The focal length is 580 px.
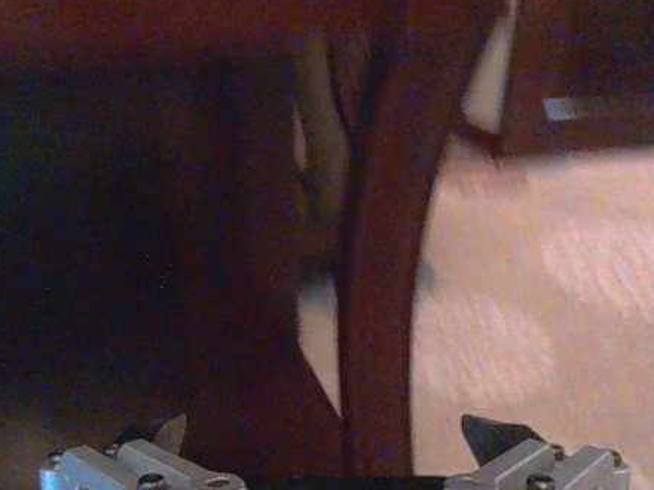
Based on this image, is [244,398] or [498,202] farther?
[498,202]

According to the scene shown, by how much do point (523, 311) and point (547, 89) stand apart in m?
0.963

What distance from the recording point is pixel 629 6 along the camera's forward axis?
182.7 centimetres

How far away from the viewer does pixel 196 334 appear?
2.739 feet

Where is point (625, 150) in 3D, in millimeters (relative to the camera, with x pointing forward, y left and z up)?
(2025, -998, 314)

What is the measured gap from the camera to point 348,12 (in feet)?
1.093

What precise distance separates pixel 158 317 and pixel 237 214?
0.592 feet

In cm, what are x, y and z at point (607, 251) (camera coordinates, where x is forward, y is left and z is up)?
(145.1, -68.1, -1.8)

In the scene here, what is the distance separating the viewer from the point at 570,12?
1.799 metres

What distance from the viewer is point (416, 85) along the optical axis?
392mm

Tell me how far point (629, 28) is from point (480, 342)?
1.278 m

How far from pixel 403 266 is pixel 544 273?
3.175 feet

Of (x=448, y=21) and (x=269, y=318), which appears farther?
(x=269, y=318)

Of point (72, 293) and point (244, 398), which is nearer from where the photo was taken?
point (72, 293)

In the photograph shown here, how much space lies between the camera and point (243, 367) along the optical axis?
900 millimetres

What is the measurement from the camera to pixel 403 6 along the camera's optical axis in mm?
345

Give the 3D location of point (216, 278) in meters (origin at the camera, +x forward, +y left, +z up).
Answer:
(0.816, 0.157, -0.048)

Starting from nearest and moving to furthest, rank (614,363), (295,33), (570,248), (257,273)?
(295,33) → (257,273) → (614,363) → (570,248)

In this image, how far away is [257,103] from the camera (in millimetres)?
729

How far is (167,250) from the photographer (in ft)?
2.499

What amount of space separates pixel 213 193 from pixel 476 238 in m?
0.906

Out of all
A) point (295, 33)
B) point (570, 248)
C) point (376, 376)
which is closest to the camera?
point (295, 33)

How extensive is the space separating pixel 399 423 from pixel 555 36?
161.2cm
